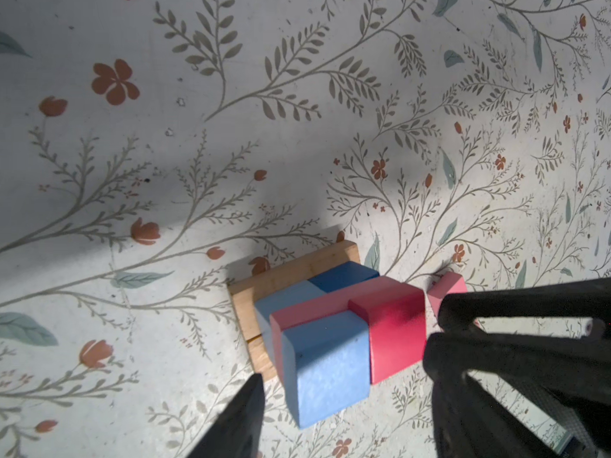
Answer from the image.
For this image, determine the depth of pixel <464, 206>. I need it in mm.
232 millimeters
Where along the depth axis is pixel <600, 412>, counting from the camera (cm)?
10 centimeters
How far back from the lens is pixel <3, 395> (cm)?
14 centimeters
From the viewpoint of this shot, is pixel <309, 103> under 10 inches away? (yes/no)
yes
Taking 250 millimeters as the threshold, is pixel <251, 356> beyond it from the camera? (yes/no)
no
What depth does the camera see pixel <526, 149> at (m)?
0.26 meters
